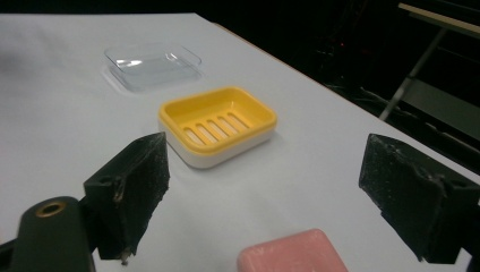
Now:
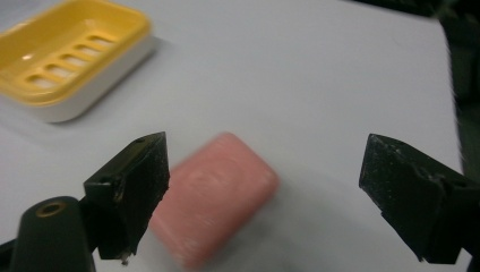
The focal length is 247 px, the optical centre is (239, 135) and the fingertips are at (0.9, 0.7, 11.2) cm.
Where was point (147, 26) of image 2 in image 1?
[274, 123]
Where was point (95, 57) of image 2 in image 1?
[230, 130]
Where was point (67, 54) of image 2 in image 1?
[211, 120]
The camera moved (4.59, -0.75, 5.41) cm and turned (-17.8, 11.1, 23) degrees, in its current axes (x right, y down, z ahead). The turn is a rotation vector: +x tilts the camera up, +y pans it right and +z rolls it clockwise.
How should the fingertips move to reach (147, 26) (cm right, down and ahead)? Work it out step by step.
In image 1: (274, 123)
Lens distortion: small
With the camera's turn undone = (274, 123) rotated by (17.8, -11.1, -23) degrees = (204, 40)
Disparity in x = 204 - 147 = 57 px
Pixels from centre = 204 - 239 = -35 px
Depth = (focal length * move right - pixels from centre * move ahead) / disparity = (247 * 4.59 - (-35) * 5.41) / 57 = (1133.73 - (-189.35)) / 57 = 1323.08 / 57 = 23.2 cm
Right of the camera = (x - centre x) * depth / focal length = (147 - 239) * 23.2 / 247 = -8.6 cm
Down from the camera = (y - centre y) * depth / focal length = (26 - 135) * 23.2 / 247 = -10.2 cm
From the fingertips = (right, down, depth) - fingertips = (-8.6, -10.2, 23.2) - (0.9, 0.7, 11.2) = (-9.5, -10.9, 12.0) cm
Would the fingertips close on that exact spot? no
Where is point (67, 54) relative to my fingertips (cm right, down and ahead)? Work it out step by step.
In image 1: (211, 120)
Lens distortion: small
With the camera's turn undone = (211, 120) rotated by (17.8, -11.1, -23) degrees = (138, 63)
Disparity in x = 138 - 67 = 71 px
Pixels from centre = 138 - 239 = -101 px
Depth = (focal length * move right - pixels from centre * move ahead) / disparity = (247 * 4.59 - (-101) * 5.41) / 71 = (1133.73 - (-546.41)) / 71 = 1680.14 / 71 = 23.7 cm
Right of the camera ≈ -16.7 cm
Down from the camera ≈ -7.8 cm
From the fingertips = (right, down, depth) - fingertips = (-16.7, -7.8, 23.7) - (0.9, 0.7, 11.2) = (-17.6, -8.5, 12.5) cm
Would the fingertips close on that exact spot? no
